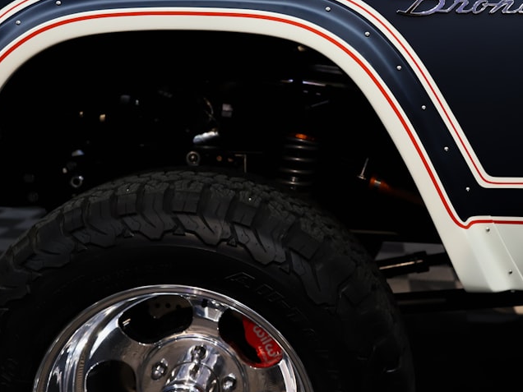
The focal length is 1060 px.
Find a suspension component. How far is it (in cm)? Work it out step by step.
Location: (298, 161)
Endpoints: (294, 189), (303, 133)
Size in pixels = sqrt((303 - 294)^2 + (189 - 133)^2) = 57 px
Actual size: about 10.6 cm
Depth = focal length * actual size / size in pixels = 1060 * 10.6 / 57 = 197.1 cm
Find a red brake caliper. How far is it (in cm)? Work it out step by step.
Location: (261, 344)
Endpoints: (244, 318), (275, 362)
Size in pixels = sqrt((275 - 244)^2 + (362 - 318)^2) = 54 px
Actual size: about 9.4 cm
Depth = focal length * actual size / size in pixels = 1060 * 9.4 / 54 = 184.5 cm
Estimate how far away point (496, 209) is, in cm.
175.5
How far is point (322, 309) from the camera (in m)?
1.74
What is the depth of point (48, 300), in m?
1.75
